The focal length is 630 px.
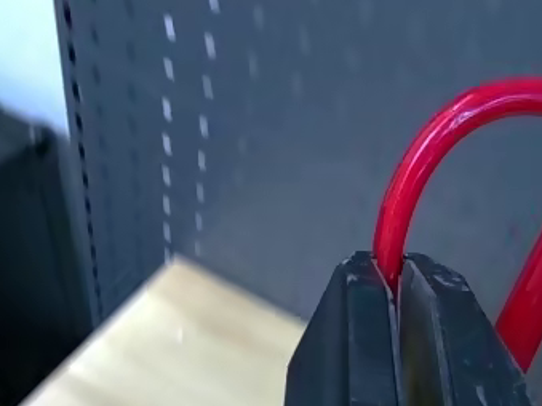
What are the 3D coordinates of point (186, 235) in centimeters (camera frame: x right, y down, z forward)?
(-5.2, 2.1, 40.7)

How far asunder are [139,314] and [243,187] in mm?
118

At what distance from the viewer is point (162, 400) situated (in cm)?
36.6

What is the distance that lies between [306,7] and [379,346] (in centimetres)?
21.5

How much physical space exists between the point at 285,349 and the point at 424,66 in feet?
0.681

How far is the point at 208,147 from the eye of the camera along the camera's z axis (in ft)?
1.158

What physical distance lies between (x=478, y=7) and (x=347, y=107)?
0.077m

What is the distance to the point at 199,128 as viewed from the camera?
349 mm

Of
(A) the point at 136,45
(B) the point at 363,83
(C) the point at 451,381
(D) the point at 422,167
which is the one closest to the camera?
(C) the point at 451,381

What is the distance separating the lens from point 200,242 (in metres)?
0.403

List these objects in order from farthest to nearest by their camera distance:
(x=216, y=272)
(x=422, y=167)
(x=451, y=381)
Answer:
(x=216, y=272) > (x=422, y=167) > (x=451, y=381)

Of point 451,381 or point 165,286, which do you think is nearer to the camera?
point 451,381

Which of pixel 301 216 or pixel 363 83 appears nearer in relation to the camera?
pixel 363 83

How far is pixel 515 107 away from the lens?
11.1cm

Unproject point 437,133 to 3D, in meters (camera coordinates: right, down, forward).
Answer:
(0.031, -0.013, 0.115)

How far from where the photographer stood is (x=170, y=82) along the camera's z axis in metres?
0.342

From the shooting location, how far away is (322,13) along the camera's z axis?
0.894 ft

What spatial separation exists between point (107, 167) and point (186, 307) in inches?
3.96

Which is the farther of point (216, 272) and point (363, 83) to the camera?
point (216, 272)

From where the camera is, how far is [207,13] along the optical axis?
1.000 ft

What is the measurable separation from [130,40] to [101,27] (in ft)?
0.060

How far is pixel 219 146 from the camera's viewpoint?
0.348m

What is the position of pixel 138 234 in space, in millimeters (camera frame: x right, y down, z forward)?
(-87, 21, 432)
